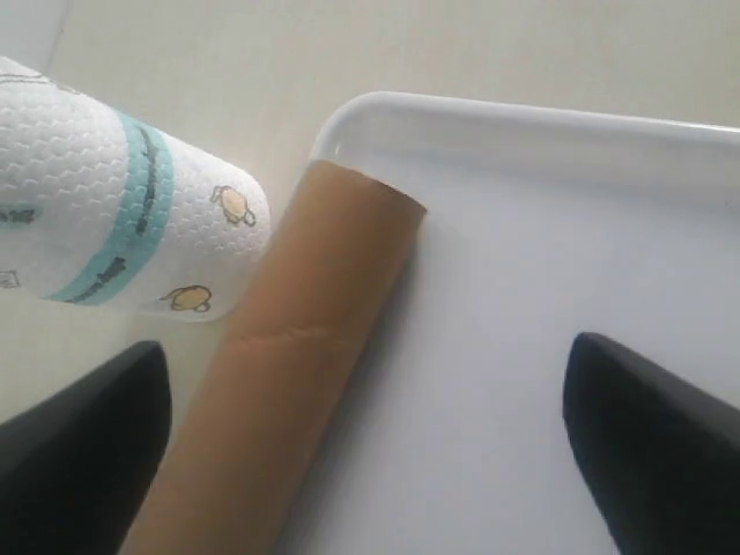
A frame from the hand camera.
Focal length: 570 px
**Question:** is it lined up with the printed paper towel roll at (121,216) within 4 centimetres or not
(yes/no)
**Answer:** no

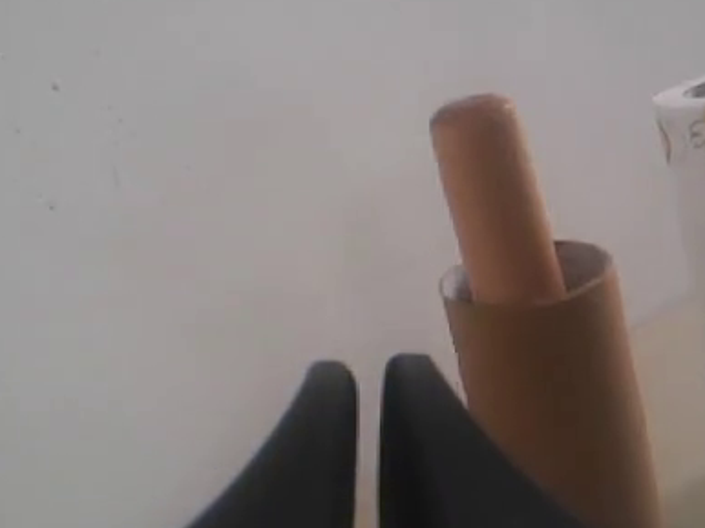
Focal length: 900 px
**Question:** is it lined up with the long brown hollow cardboard tube at (547,369) within 4 centimetres or not
(yes/no)
**Answer:** no

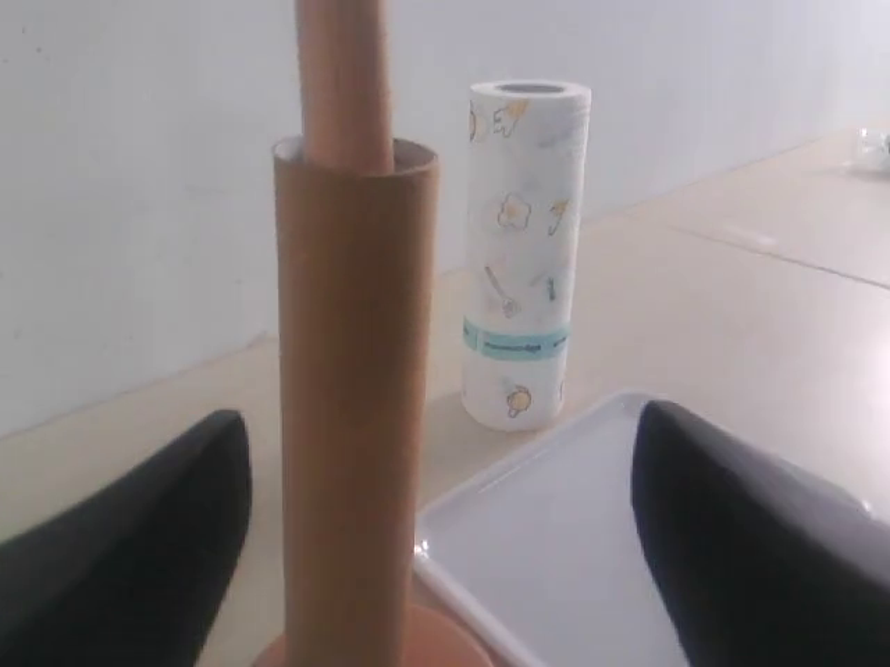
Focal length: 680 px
**Question:** is it lined up with the printed paper towel roll at (526,124) within 3.4 centimetres or not
(yes/no)
**Answer:** no

